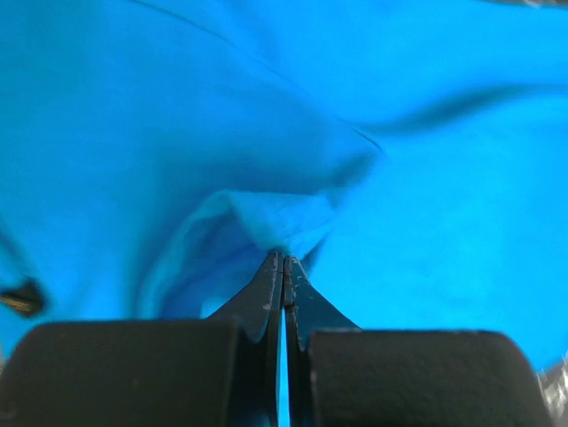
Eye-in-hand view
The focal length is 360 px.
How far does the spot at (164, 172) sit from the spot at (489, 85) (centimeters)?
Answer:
Around 22.1 cm.
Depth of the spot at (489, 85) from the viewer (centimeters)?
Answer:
Somewhere near 24.2 cm.
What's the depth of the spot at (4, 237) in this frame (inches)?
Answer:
Depth: 6.1 in.
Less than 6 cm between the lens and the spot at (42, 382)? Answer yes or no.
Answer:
yes
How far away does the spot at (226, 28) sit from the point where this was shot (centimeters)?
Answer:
16.9 cm or so.
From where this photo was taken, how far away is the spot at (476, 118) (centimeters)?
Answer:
Close to 24.7 cm.
